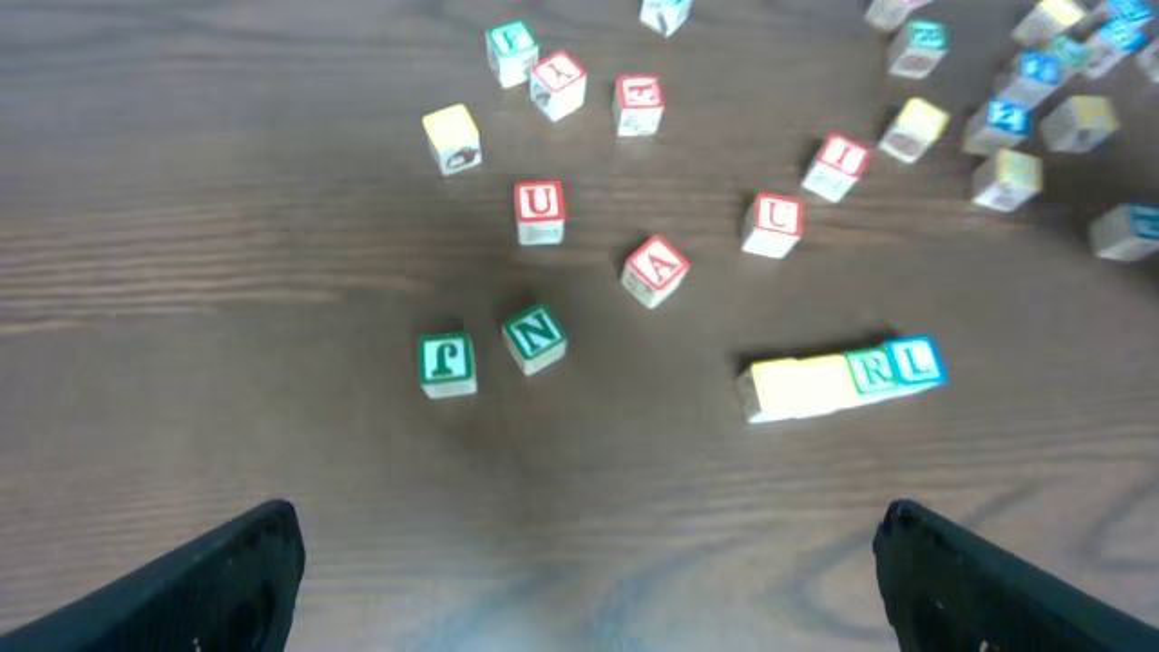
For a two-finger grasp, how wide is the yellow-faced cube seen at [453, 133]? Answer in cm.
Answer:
3.3 cm
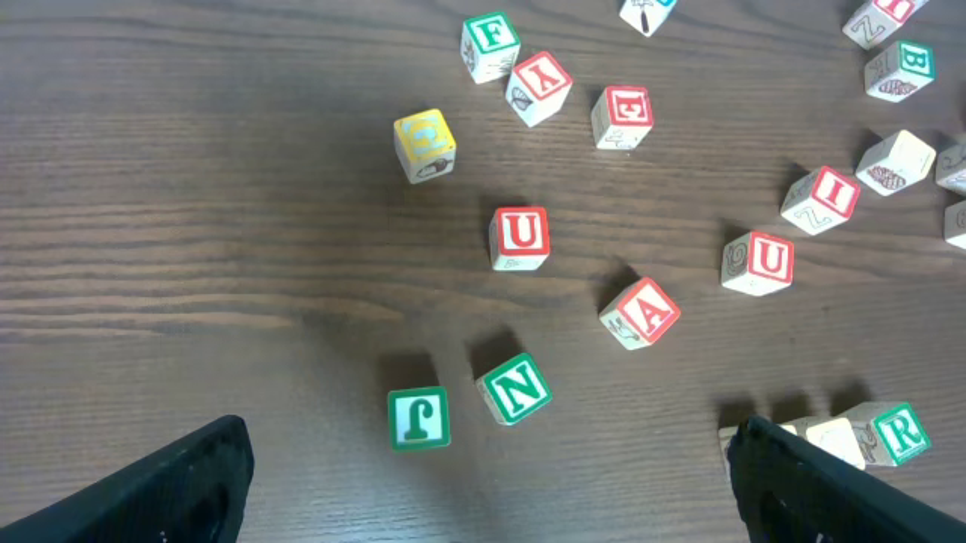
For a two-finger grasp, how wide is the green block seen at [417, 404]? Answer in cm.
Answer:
3.0 cm
